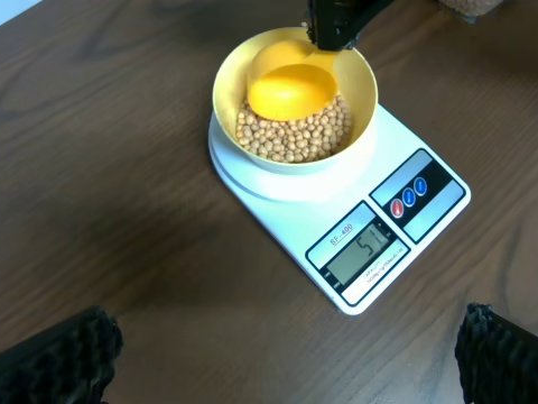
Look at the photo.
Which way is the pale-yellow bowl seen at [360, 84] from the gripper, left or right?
Right.

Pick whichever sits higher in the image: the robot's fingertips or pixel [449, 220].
Pixel [449, 220].

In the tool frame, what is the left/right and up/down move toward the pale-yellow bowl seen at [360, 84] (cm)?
5.4 centimetres right, then 3.0 centimetres up.

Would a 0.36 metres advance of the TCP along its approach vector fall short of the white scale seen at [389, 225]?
No.

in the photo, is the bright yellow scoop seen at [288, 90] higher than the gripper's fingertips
Yes.

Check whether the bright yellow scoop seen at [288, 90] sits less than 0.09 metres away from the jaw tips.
No.

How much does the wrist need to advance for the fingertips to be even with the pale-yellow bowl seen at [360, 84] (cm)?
Approx. 22.5 centimetres.

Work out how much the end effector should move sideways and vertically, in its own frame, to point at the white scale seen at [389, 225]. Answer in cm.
8.0 centimetres right, then 7.3 centimetres down.

